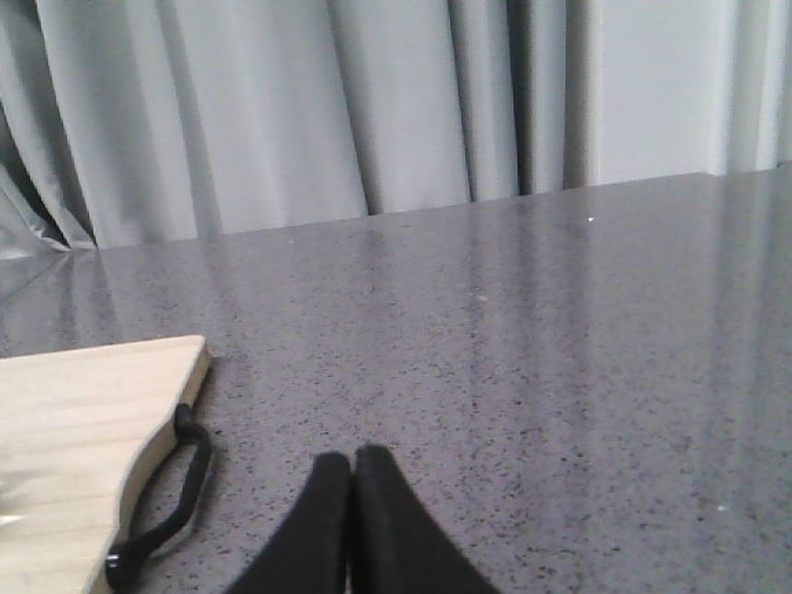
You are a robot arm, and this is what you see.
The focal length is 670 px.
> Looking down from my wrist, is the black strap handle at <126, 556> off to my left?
yes
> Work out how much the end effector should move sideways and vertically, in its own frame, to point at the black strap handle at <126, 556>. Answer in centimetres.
left 8.0 cm, down 9.1 cm
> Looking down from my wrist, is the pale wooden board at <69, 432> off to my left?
yes
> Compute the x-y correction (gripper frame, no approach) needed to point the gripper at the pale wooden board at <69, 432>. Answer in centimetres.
left 13.2 cm, down 9.0 cm
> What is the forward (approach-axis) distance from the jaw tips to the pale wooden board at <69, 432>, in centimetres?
17.7 cm
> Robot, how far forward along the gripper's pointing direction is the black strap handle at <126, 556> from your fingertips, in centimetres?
9.4 cm
